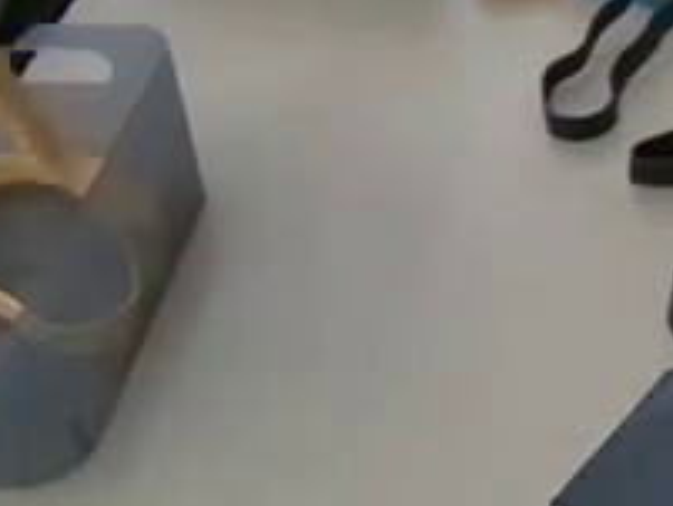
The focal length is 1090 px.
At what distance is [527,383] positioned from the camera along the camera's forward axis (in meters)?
0.43

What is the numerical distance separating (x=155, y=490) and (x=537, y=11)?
332 mm

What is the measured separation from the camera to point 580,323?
17.31 inches

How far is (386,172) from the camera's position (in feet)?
1.75

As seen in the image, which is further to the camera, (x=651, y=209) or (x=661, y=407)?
(x=651, y=209)

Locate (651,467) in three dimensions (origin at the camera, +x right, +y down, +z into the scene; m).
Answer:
(0.023, 0.016, 0.079)

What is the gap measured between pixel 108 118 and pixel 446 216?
16.2 centimetres

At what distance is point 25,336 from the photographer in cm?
40.5

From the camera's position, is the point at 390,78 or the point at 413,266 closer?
the point at 413,266

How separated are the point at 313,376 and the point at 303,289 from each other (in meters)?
0.05

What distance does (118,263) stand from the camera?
465mm

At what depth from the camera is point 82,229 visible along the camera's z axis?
439 millimetres

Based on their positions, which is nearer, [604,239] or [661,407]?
[661,407]

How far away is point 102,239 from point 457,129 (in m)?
0.18

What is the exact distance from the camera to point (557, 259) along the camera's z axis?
1.531ft

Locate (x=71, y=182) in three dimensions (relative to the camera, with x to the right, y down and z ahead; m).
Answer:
(-0.116, -0.032, 0.539)

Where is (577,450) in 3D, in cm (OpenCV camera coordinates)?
(8.9, 7.4, 39.8)

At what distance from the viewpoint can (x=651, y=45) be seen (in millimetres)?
543

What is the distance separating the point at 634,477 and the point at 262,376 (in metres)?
0.39

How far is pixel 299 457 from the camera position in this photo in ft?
1.40

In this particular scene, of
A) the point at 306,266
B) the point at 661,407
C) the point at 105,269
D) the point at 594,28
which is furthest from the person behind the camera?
the point at 594,28

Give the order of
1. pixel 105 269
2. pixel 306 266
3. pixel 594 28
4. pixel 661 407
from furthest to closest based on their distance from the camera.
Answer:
pixel 594 28
pixel 306 266
pixel 105 269
pixel 661 407
